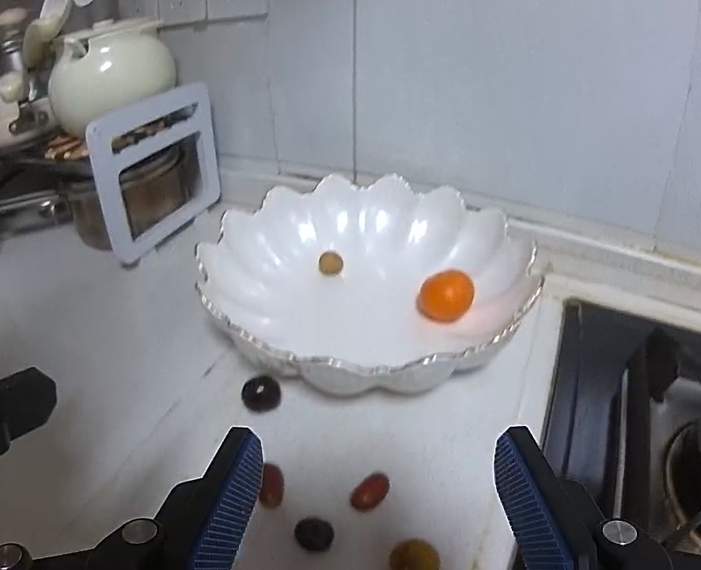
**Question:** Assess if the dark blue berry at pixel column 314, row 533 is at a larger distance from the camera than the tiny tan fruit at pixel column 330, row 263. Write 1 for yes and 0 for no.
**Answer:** 0

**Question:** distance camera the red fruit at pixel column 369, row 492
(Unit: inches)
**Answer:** 10.7 in

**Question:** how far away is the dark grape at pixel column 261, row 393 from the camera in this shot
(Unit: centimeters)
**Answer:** 33.2 cm

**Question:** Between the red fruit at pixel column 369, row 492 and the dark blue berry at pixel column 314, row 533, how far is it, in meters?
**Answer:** 0.042 m

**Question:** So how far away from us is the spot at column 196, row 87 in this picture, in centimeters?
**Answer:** 52.2 cm

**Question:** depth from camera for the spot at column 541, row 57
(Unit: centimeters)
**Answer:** 39.5 cm

